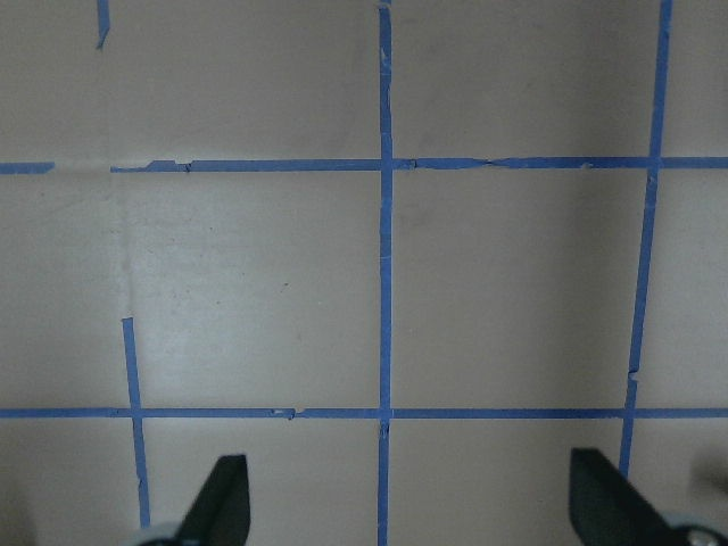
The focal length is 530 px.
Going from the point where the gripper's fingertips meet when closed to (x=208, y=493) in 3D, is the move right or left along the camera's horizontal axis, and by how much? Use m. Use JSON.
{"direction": "left", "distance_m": 0.049}

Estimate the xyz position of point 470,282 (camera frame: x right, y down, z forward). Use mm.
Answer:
(97, 9, 494)

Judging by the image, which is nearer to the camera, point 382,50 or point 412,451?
point 382,50

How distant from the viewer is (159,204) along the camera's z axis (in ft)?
1.59

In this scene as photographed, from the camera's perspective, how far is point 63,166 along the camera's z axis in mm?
480

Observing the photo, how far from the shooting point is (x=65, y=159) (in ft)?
1.57

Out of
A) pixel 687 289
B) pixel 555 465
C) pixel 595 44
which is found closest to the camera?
pixel 595 44

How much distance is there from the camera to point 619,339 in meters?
0.50

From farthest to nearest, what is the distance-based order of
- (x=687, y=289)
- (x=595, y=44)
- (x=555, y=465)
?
(x=555, y=465), (x=687, y=289), (x=595, y=44)

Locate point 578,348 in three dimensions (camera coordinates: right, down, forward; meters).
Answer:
(0.202, 0.072, 0.505)

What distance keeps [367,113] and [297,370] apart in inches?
9.82

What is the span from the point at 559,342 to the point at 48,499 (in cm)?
54.2

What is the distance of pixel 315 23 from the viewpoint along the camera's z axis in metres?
0.45

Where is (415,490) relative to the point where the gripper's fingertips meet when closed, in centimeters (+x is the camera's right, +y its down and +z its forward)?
(3.8, 16.3, 37.6)

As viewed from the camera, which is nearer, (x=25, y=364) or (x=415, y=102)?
(x=415, y=102)

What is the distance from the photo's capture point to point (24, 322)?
509mm

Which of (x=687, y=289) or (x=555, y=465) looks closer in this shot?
(x=687, y=289)

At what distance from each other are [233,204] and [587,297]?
13.36 inches

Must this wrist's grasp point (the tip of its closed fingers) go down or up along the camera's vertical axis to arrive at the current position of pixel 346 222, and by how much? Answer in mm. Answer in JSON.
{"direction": "up", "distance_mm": 104}

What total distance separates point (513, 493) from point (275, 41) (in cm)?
48.6

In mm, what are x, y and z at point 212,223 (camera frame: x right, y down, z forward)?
(-142, -46, 488)

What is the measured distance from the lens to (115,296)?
0.50 metres

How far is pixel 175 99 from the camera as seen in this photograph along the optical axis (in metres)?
0.47

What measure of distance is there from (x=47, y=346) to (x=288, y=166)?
29.5cm

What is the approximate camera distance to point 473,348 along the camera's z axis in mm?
506

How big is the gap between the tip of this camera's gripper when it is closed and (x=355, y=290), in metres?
0.34

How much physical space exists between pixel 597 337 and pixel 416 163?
0.780ft
